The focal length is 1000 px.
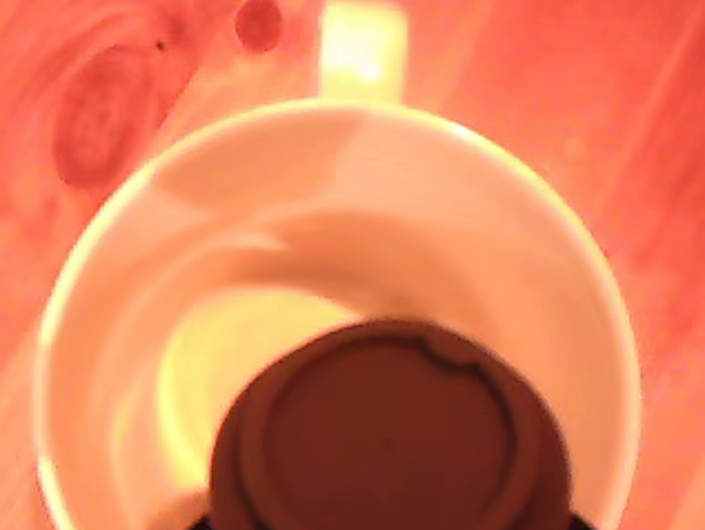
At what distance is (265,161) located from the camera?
15.1cm

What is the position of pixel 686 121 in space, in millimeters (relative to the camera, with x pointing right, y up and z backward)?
(78, 33, -235)

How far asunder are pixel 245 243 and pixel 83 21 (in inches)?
2.84

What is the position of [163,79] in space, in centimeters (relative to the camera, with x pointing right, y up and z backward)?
(-4.2, 4.1, -22.2)

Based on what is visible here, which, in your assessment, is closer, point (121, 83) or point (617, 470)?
point (617, 470)

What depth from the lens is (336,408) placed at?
4.20 inches

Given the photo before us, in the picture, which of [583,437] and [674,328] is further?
[674,328]

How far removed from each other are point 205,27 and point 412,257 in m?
0.08

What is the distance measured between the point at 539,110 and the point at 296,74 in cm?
5.6

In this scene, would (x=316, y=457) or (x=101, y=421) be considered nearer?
(x=316, y=457)

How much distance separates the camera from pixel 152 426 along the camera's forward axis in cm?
20.0

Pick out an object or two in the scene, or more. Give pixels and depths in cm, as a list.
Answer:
- cup [336,370]: 10.9 cm

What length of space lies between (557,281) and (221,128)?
5.4cm

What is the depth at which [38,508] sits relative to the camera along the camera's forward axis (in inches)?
7.97

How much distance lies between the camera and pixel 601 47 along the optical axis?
0.24 metres

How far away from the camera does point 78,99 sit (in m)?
0.22

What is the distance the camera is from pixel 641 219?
22.9 cm

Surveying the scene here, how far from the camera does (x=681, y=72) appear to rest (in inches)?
9.34
